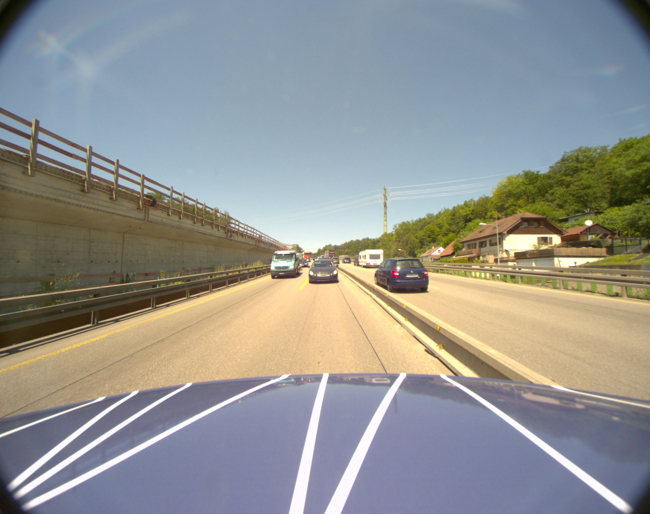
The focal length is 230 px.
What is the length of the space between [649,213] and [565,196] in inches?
1346

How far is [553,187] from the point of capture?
74164 mm

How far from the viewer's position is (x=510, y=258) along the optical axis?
34.9 m

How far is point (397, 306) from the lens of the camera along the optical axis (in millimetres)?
5428

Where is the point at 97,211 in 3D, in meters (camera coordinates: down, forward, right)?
(-1.86, 8.89, -8.89)

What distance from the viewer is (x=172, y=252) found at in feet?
49.0

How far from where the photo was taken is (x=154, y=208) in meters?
11.6

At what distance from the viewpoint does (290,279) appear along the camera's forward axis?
18100 mm

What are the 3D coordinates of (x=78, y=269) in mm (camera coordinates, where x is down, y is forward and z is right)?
(402, 9179, -9969)

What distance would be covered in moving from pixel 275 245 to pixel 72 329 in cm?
4019

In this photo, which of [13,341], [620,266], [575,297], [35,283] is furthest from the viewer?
[620,266]

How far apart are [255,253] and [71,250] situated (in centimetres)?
2552

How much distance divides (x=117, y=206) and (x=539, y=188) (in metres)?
108

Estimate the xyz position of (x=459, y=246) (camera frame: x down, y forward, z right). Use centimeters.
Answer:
(-315, 5344, 3116)

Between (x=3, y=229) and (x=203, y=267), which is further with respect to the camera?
(x=203, y=267)

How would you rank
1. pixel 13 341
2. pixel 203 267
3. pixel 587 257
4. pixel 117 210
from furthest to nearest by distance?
pixel 587 257 → pixel 203 267 → pixel 117 210 → pixel 13 341

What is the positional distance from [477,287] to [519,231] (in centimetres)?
3701

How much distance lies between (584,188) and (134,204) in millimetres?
84880

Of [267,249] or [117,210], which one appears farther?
[267,249]

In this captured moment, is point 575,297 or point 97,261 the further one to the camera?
point 97,261

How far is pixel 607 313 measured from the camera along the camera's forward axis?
20.1 feet

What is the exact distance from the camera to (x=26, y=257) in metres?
7.55

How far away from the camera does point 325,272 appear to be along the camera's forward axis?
46.5 ft
